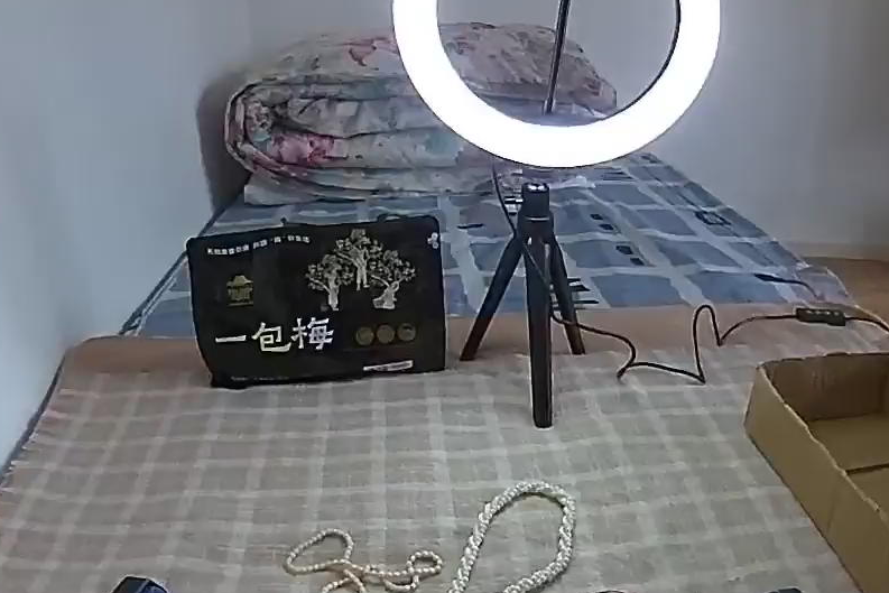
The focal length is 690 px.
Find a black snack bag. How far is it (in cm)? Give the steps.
Pixel: (297, 299)
Endpoints: (193, 311), (442, 290)
Apparent span = sqrt((442 - 193)**2 + (311 - 290)**2) = 250 px
True span ~ 23.2 cm
Distance = focal length * true span / apparent span = 690 * 23.2 / 250 = 64.0 cm
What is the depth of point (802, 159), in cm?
177.1
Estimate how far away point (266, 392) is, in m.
0.63
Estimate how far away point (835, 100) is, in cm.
167.5
